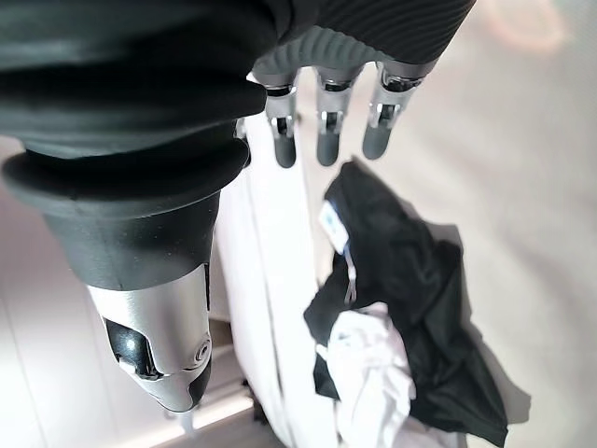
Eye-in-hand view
For this image, is pixel (479, 372) less than 72 cm away from the camera?
1) No
2) Yes
2) Yes
I need the actual distance from pixel (430, 343) to pixel (488, 190), not the on-screen one.
1) 21.6 cm
2) 9.9 cm
1) 21.6 cm
how far is it pixel (244, 77) to pixel (487, 364)
1) 46.1 cm
2) 85.9 cm
1) 46.1 cm
What is the true 3D distance from pixel (533, 42) to pixel (479, 372)?
1) 38.7 cm
2) 17.0 cm
3) 58.4 cm
4) 25.7 cm
1) 38.7 cm
Where along the depth axis is pixel (430, 343), counting from the camera?
1) 41.2 cm
2) 29.3 cm
1) 41.2 cm
What depth would a depth sensor at the camera report for pixel (488, 190)?
1) 35.1 cm
2) 21.3 cm
1) 35.1 cm
